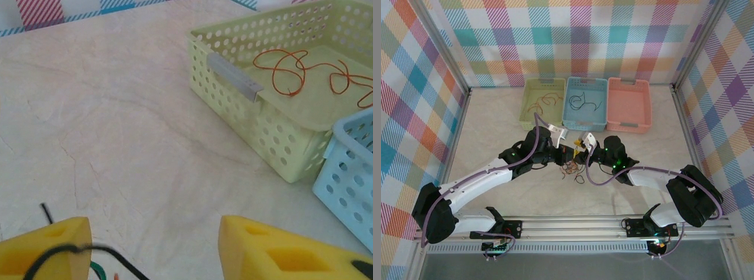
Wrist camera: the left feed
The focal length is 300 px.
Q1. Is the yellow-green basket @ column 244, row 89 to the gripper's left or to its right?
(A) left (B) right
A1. (B) right

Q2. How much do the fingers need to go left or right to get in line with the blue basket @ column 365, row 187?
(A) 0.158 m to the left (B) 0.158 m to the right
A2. (B) 0.158 m to the right

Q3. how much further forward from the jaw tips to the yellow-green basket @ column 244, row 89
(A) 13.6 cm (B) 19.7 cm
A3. (B) 19.7 cm

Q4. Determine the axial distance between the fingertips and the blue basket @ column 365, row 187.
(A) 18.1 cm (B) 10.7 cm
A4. (B) 10.7 cm

